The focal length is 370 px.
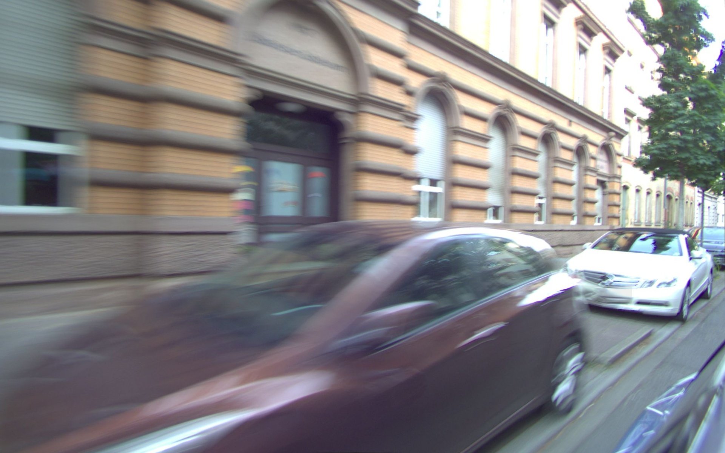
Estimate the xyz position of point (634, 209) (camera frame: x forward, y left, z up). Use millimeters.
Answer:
(20637, -15265, 684)

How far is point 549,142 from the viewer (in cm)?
1410

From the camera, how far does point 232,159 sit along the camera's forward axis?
19.0 feet

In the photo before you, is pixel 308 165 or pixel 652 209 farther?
pixel 652 209

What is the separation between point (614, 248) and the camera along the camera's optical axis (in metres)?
7.06

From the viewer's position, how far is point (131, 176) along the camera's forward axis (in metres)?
5.08

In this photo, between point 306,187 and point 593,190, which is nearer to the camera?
point 306,187

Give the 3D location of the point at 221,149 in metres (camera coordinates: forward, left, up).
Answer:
(5.63, 2.04, 1.05)

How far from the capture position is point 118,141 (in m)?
5.03

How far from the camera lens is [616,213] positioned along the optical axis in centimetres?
1850

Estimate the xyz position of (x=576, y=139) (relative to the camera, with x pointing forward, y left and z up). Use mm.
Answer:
(15079, -8814, 3210)

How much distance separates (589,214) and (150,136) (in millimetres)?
16952

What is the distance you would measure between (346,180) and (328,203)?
658 millimetres

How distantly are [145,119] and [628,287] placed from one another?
7.60m

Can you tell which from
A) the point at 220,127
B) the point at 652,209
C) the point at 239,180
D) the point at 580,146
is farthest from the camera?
the point at 652,209

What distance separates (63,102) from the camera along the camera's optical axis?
4945mm

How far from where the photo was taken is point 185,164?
5.37 meters

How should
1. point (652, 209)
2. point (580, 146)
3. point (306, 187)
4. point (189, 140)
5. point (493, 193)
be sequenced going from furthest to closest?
point (652, 209) → point (580, 146) → point (493, 193) → point (306, 187) → point (189, 140)

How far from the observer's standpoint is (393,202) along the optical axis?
26.6 feet

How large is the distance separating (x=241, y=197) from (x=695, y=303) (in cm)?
866

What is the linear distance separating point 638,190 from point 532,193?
1284 centimetres

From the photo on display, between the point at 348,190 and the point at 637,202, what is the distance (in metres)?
20.8

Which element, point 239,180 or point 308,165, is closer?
point 239,180
